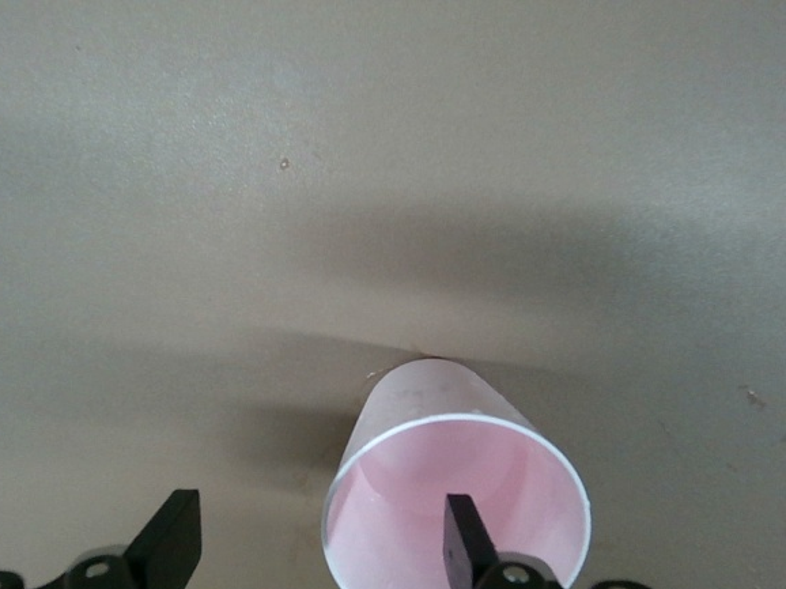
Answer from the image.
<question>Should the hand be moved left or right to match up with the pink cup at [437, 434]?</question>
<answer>right</answer>
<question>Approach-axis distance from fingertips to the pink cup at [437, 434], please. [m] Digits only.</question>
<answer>0.066</answer>
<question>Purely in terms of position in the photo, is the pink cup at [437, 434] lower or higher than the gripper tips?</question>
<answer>higher</answer>
